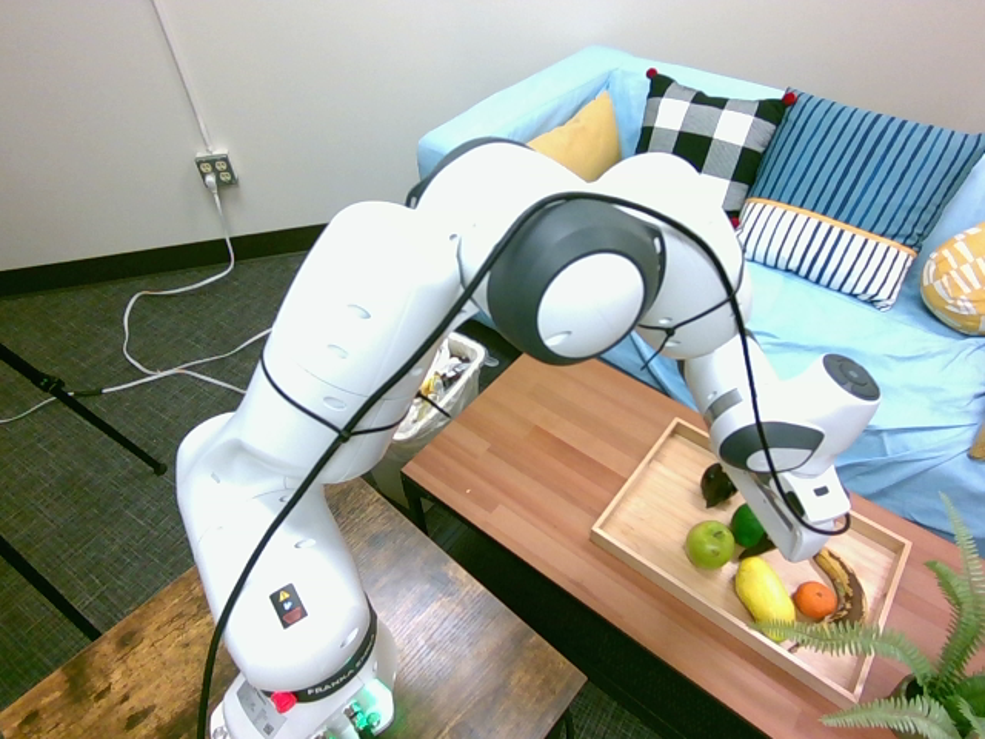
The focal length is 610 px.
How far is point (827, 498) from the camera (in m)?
0.72
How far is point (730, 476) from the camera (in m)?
0.87
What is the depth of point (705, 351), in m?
0.51
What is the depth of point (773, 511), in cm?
78.0
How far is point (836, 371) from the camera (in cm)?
64.7
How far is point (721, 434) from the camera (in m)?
0.67
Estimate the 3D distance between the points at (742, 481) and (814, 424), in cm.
20.3
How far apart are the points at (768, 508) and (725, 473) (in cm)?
9.7
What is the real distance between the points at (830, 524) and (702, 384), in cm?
23.5
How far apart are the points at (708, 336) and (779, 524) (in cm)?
40.1
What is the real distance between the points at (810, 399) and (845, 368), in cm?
5.7
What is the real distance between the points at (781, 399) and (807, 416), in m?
0.03
